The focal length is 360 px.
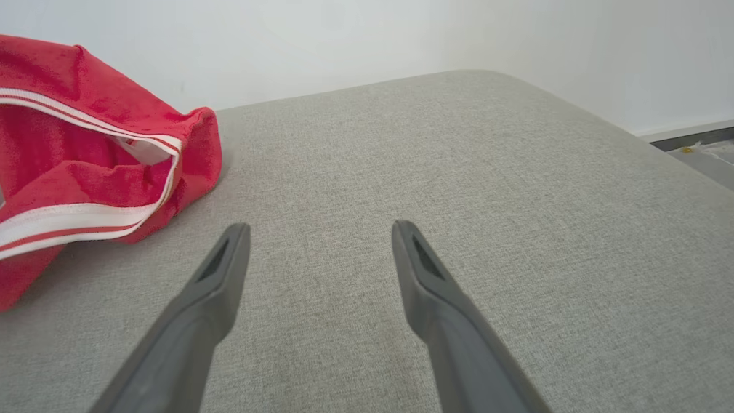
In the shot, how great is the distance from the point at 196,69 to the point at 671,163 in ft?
2.040

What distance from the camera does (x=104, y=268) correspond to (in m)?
0.212

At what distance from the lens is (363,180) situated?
0.277 metres

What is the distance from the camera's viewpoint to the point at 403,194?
263 mm

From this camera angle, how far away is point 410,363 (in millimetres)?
174

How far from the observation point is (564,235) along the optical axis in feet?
0.759

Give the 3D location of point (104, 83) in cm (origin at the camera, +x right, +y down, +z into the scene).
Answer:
(-16.7, -7.9, 21.2)

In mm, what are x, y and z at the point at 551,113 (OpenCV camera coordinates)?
(183, -92, 377)

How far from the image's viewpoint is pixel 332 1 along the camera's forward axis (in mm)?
573

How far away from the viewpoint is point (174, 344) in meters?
0.065

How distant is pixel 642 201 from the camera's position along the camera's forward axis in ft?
0.847

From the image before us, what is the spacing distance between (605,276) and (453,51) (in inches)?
21.70

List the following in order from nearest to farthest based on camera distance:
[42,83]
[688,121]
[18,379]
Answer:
[18,379], [42,83], [688,121]

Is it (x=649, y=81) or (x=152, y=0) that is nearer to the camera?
(x=152, y=0)

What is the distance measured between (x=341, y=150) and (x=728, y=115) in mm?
1060

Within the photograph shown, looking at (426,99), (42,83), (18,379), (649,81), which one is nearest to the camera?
(18,379)

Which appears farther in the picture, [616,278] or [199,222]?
[199,222]

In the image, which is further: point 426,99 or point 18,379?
point 426,99

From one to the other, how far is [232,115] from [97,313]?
27.9cm

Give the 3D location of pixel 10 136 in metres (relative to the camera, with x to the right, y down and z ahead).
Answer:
(-0.202, -0.041, 0.180)

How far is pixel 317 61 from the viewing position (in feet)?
2.017

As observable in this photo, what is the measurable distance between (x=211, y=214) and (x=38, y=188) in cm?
10.0

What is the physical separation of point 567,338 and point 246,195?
223 millimetres
